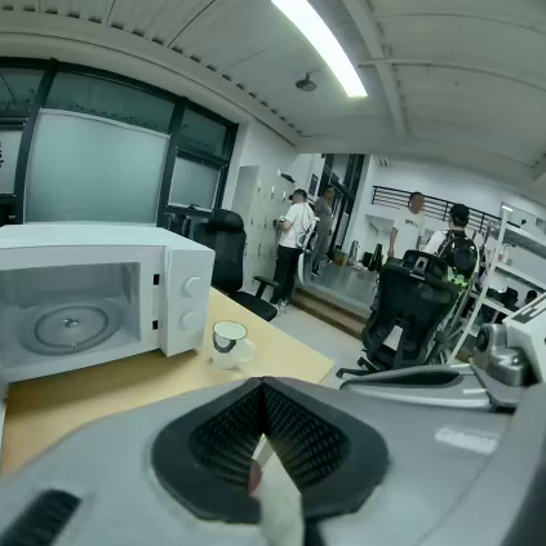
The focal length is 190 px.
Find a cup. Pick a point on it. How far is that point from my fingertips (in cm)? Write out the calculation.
Where the fingertips would meet: pixel (266, 376), depth ~ 11.0 cm
Cup: pixel (234, 349), depth ~ 38.2 cm
Forward = object depth - fingertip depth = 38.2 - 11.0 = 27.2 cm
Right of the fingertips ~ -4.7 cm
Down from the fingertips ~ 7.2 cm
Distance = sqrt(forward**2 + right**2 + down**2) = sqrt(27.2**2 + (-4.7)**2 + 7.2**2) = 28.5 cm
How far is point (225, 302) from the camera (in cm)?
71.6
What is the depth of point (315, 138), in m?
2.542
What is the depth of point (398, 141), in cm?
163.2
